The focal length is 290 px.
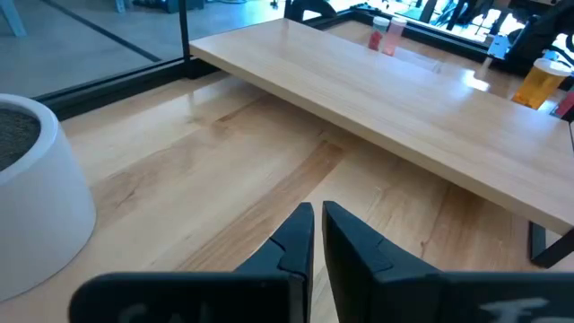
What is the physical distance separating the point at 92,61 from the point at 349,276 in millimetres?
2484

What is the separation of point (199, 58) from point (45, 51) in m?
2.392

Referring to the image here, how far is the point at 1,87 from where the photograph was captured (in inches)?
64.74

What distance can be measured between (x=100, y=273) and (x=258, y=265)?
16.3cm

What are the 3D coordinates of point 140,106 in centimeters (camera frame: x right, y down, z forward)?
(-15.8, -6.2, 30.7)

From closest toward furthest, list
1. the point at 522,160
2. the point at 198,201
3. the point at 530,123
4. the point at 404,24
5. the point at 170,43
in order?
1. the point at 198,201
2. the point at 522,160
3. the point at 530,123
4. the point at 404,24
5. the point at 170,43

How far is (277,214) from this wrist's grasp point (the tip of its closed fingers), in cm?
12.1

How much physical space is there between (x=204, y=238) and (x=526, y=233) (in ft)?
0.881

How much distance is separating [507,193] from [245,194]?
19.8 centimetres

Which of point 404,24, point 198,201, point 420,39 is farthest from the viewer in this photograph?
point 420,39

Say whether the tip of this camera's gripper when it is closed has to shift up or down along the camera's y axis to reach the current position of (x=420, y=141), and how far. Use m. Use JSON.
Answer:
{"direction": "up", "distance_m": 0.039}

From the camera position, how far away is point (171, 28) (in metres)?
2.609

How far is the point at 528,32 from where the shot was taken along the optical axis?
523mm

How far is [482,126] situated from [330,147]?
149 mm

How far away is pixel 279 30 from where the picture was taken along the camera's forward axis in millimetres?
397

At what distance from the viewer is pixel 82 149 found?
248 millimetres

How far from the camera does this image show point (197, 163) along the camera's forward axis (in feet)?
0.839

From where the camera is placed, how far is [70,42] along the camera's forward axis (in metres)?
2.161

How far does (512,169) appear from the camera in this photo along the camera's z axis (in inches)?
9.26

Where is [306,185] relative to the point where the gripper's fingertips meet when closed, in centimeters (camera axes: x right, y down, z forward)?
(0.4, -0.1, 14.6)

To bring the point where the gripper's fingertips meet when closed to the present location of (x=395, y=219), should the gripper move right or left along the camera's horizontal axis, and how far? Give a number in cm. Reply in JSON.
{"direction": "right", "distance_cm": 7.8}

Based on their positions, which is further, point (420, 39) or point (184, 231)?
point (420, 39)

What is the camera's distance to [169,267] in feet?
0.603

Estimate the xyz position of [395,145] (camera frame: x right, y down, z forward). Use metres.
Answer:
(0.088, -0.016, 0.243)

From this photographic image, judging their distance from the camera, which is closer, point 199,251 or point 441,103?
point 199,251

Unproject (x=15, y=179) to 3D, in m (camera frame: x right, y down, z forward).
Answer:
(-0.124, 0.007, 0.130)
